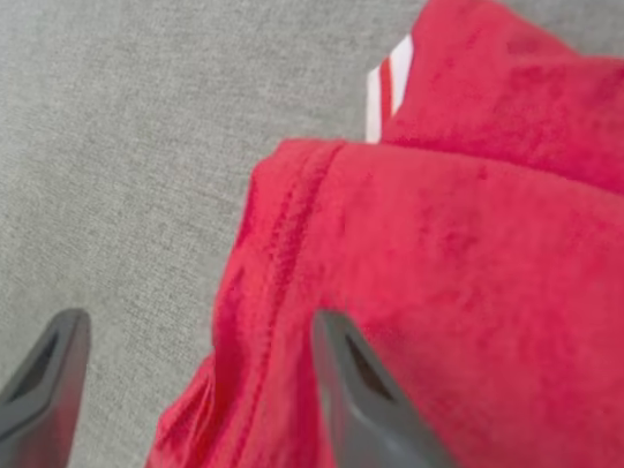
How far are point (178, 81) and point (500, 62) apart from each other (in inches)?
5.14

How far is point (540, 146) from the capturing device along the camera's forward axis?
0.131m

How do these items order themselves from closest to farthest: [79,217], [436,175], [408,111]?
[436,175]
[408,111]
[79,217]

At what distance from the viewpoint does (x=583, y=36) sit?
15.4cm

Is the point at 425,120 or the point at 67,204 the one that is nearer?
the point at 425,120

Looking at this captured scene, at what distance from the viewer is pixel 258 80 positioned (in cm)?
20.3

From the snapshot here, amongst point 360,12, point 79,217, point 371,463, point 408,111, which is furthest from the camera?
point 79,217

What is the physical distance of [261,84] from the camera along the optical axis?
202 millimetres

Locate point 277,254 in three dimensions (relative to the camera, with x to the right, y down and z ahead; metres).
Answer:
(-0.008, 0.005, 0.134)

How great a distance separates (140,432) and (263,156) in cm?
10.4

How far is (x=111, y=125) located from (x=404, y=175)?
155mm

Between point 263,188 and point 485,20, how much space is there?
6.3cm

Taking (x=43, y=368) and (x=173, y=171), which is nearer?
(x=43, y=368)

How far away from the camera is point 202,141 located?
208 millimetres

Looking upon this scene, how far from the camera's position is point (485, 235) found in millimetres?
123

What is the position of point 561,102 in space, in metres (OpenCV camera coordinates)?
(0.050, -0.027, 0.131)

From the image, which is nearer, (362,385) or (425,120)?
(362,385)

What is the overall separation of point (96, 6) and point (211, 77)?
110mm

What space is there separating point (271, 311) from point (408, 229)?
0.035 m

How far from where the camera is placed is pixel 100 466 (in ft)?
0.626

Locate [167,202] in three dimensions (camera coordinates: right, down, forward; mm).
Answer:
(-54, -12, 207)

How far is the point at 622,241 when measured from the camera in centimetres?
11.5

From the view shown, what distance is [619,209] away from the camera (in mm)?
117
